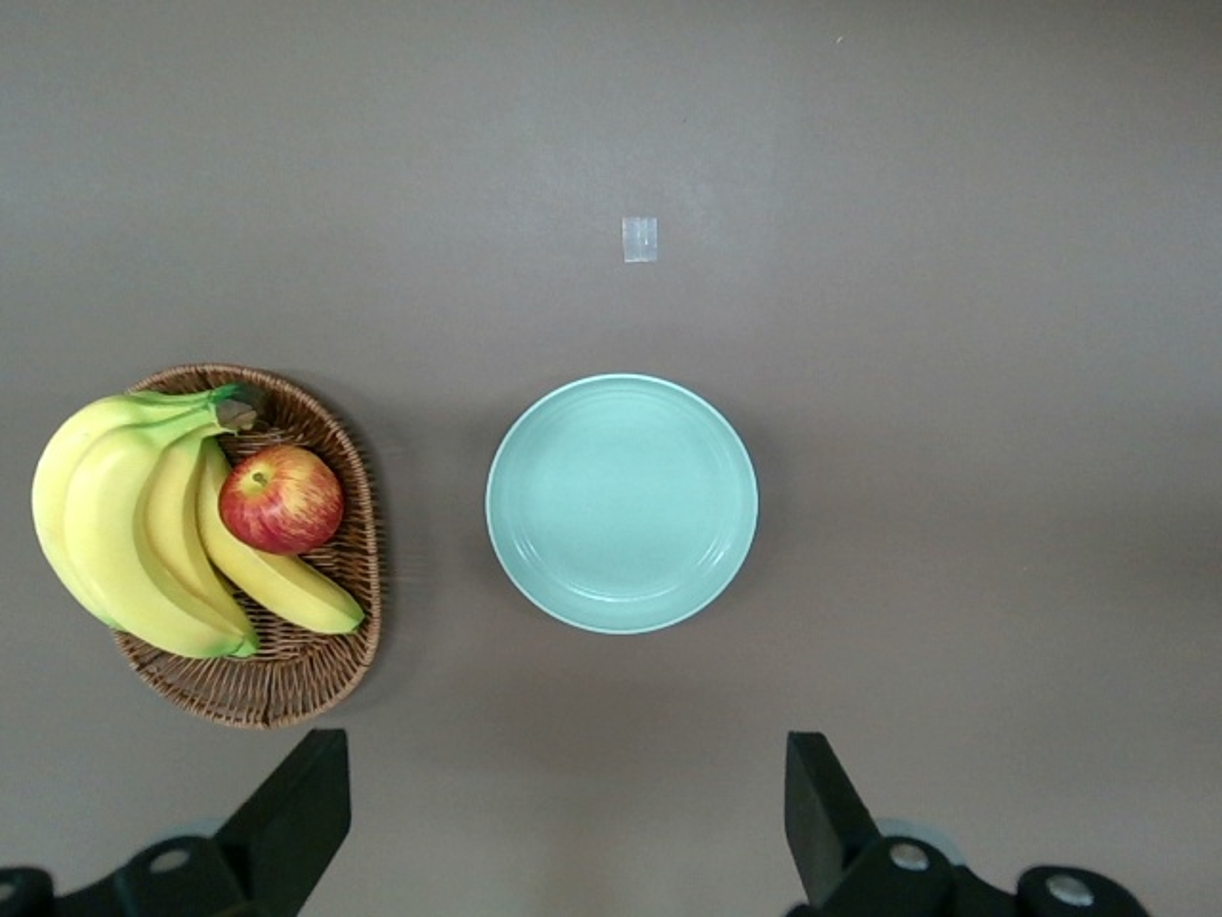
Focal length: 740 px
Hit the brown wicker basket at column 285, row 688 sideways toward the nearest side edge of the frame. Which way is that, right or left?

left

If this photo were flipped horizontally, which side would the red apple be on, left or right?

right

